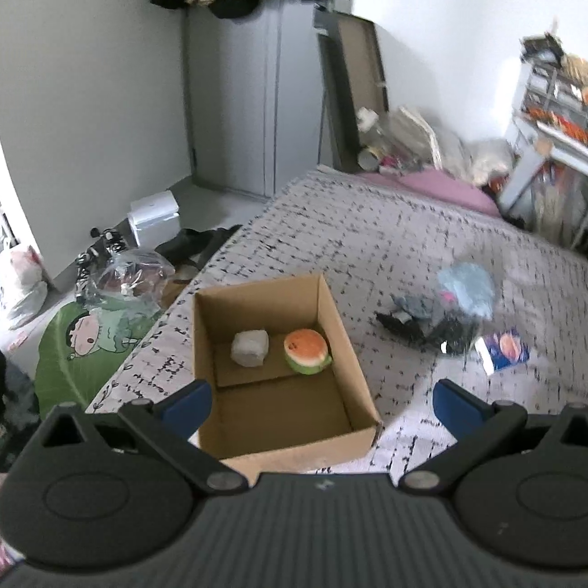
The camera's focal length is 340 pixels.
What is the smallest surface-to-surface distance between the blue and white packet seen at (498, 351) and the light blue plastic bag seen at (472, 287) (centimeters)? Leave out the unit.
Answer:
2.8
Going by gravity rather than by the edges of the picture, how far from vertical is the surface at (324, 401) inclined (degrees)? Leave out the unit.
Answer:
88
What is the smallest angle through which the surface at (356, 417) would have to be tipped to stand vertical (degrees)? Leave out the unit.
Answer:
2
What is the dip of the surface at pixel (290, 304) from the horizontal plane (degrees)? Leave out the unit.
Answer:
84
